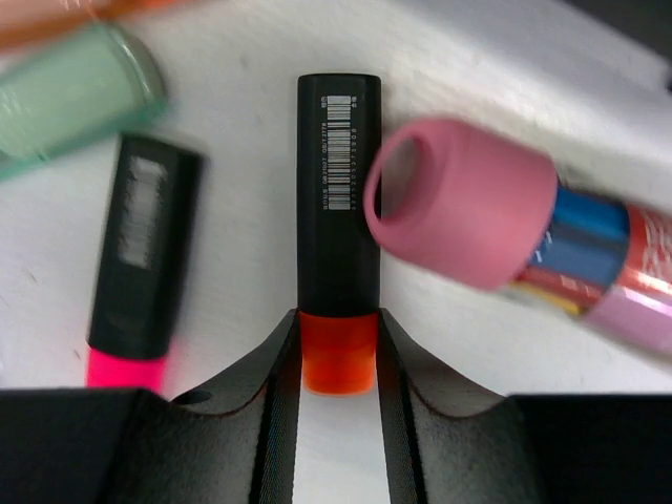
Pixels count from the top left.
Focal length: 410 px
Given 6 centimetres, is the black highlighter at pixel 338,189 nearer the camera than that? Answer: No
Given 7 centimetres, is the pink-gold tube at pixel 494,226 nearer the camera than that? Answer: No
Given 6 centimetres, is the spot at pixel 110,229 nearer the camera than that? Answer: No
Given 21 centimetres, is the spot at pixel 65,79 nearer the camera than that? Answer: Yes
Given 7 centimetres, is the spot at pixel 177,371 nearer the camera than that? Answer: No
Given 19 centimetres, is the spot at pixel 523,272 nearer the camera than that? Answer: Yes
